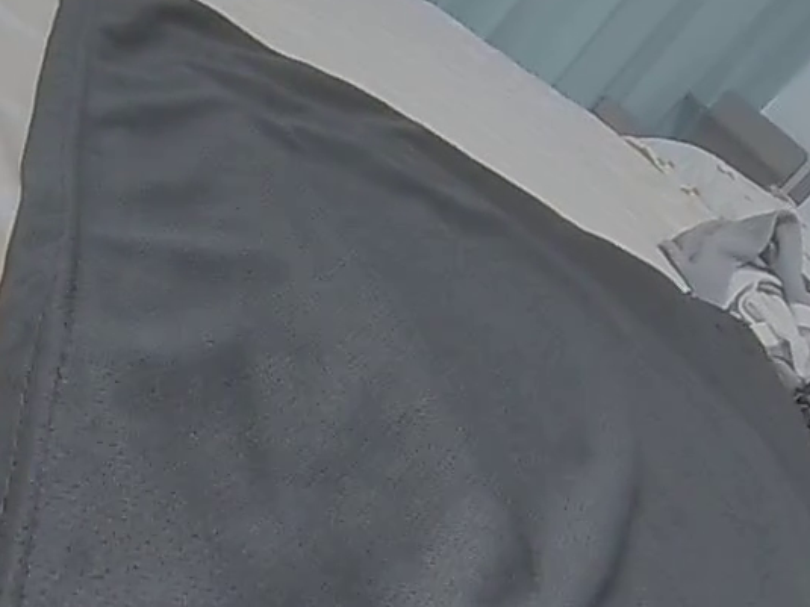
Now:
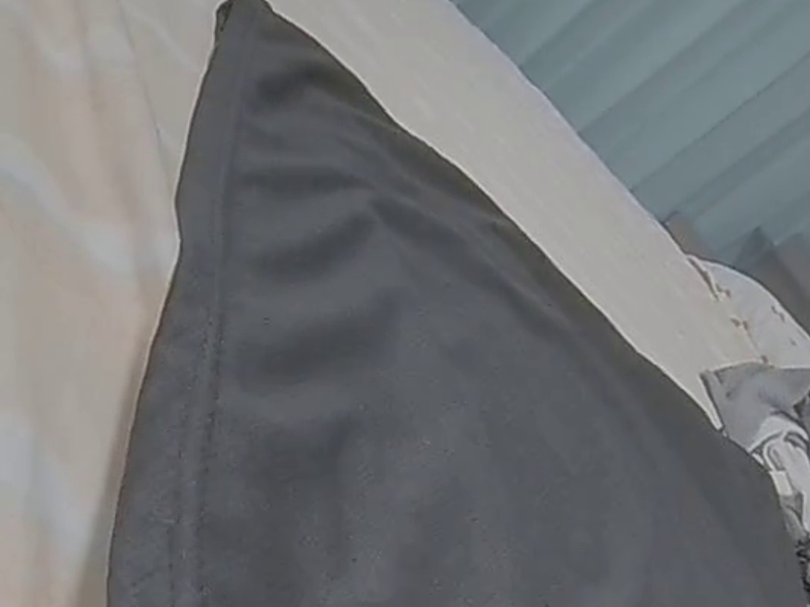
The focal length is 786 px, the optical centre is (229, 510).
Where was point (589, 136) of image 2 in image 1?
[498, 43]
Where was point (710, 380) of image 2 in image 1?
[669, 248]
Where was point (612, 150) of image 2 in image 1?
[524, 51]
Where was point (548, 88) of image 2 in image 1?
[446, 4]
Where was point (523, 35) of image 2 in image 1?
out of view
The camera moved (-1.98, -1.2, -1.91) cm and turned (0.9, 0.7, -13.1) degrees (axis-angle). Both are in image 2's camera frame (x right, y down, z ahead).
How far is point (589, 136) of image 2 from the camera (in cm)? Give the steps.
Match in image 1: (498, 43)
Lens distortion: too large to triangulate
Estimated depth ≈ 156.5 cm
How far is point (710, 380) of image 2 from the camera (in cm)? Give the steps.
Match in image 1: (669, 248)
Lens distortion: too large to triangulate
Estimated depth ≈ 74.0 cm
